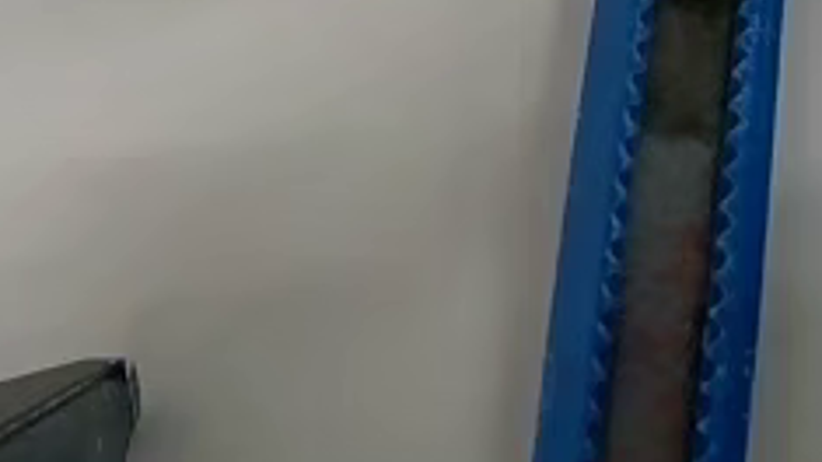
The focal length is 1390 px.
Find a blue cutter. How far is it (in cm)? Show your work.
Location: (659, 288)
Edges: (552, 320), (753, 342)
Span in the image = sqrt((753 - 552)^2 + (342 - 320)^2) = 202 px
Actual span: about 1.4 cm
Distance = focal length * actual span / span in the image = 1390 * 1.4 / 202 = 9.6 cm
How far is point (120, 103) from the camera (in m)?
0.112
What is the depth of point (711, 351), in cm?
9.6
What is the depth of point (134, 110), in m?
0.111
